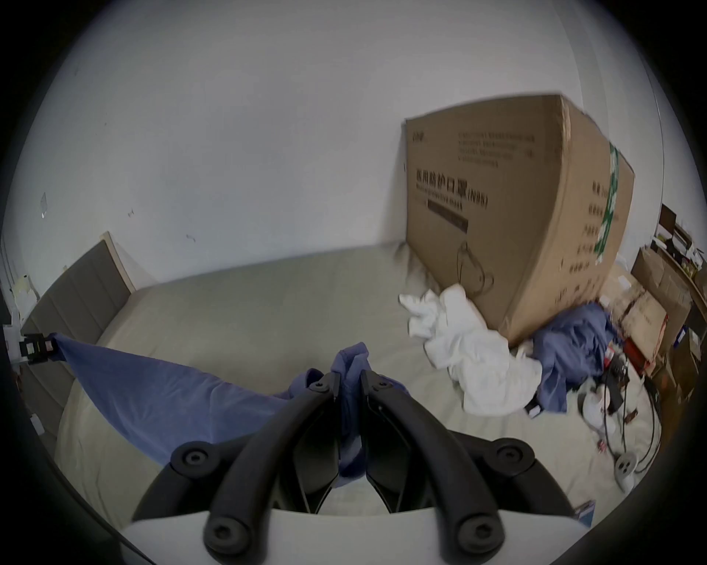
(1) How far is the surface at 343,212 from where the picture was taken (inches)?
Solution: Approximately 30.6 inches.
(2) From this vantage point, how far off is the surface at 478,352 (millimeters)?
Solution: Approximately 332 millimeters.
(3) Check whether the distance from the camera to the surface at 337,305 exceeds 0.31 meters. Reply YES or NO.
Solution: YES.
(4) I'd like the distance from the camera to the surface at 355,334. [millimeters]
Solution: Approximately 461 millimeters.
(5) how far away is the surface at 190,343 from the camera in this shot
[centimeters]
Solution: Approximately 45.1 centimeters.
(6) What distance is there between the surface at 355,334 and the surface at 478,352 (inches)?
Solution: Approximately 10.3 inches.
